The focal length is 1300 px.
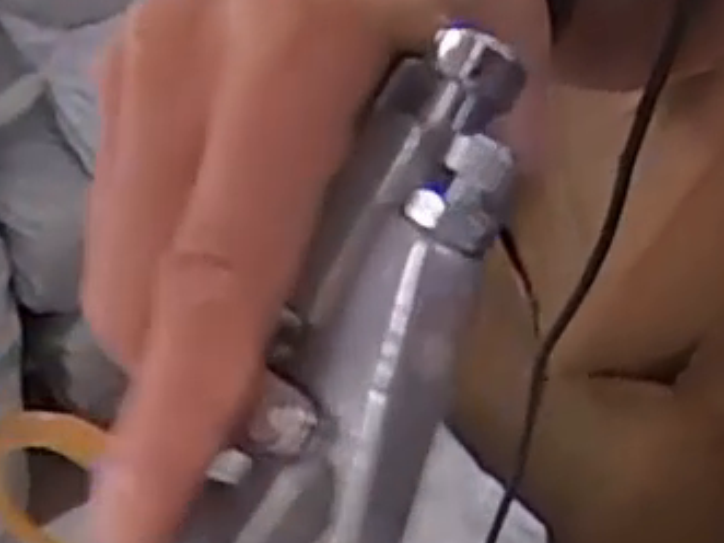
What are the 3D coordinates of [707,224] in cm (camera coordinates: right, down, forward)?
(33.5, -4.5, 126.9)

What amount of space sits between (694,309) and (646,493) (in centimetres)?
25.2

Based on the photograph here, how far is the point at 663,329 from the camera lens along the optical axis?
138.4 cm

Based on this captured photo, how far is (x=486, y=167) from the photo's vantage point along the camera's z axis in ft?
0.659

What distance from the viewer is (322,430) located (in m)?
0.196

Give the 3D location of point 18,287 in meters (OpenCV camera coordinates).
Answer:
(-0.497, 0.024, 1.863)

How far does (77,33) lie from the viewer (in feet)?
5.453

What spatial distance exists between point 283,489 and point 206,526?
0.021 metres

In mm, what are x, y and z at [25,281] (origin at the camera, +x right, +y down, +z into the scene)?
(-483, 14, 1847)

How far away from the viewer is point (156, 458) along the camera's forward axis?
0.207 meters

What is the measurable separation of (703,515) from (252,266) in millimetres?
1379

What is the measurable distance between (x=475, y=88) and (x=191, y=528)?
8.6cm

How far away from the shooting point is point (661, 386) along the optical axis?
1.441m

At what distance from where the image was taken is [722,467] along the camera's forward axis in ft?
4.852

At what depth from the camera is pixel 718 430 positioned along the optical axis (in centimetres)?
144.2

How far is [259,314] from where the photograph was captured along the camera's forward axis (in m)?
0.213
